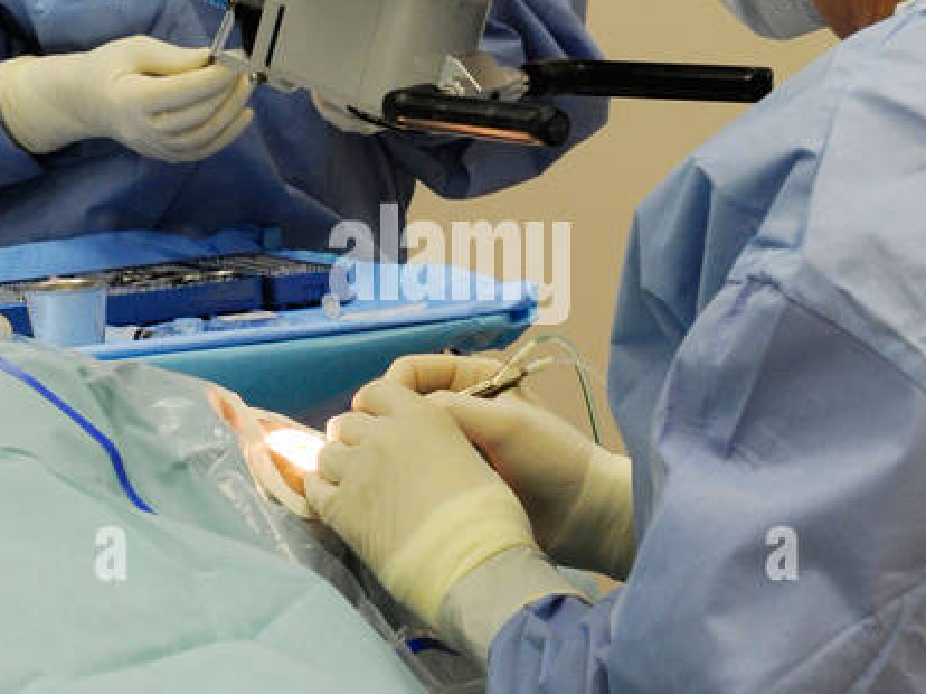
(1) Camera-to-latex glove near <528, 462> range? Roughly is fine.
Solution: I'd estimate 2.2 m.
